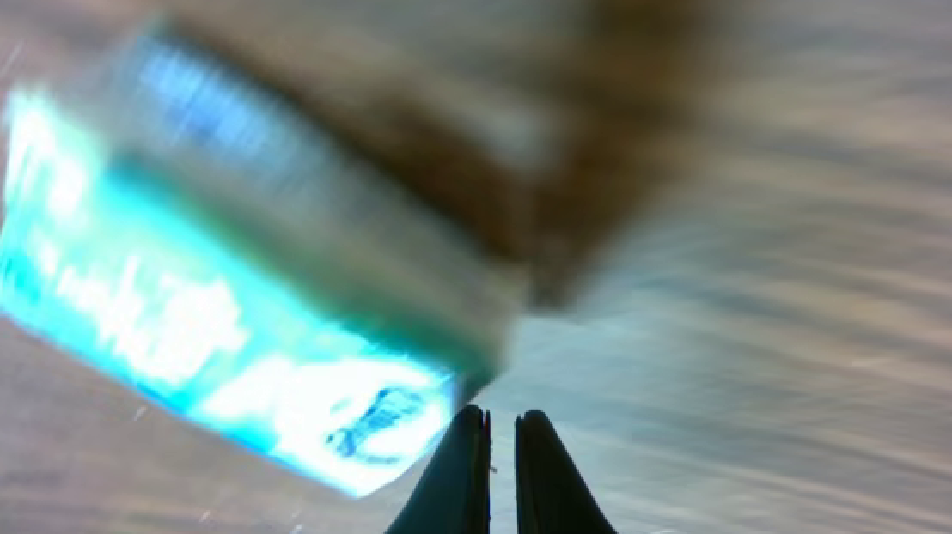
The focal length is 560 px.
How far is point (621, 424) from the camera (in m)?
0.121
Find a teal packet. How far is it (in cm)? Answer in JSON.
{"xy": [222, 261], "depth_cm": 7.8}
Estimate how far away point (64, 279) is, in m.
0.082
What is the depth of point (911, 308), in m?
0.094
